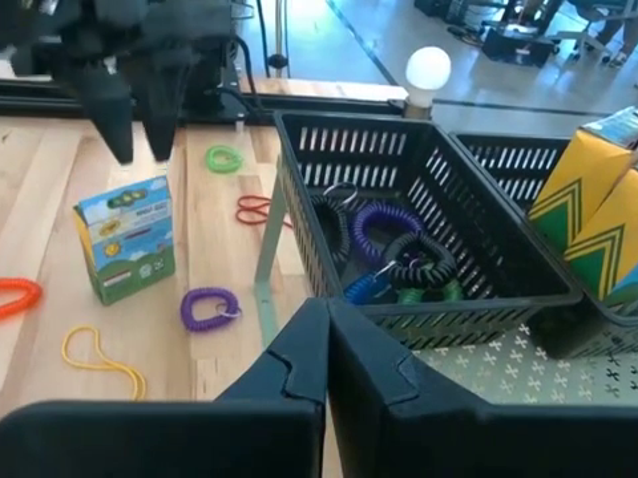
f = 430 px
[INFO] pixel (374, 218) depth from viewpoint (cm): 27
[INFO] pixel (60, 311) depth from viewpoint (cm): 36
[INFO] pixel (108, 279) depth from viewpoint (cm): 36
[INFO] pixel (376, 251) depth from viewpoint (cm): 25
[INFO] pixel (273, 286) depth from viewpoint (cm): 43
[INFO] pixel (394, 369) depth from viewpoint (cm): 7
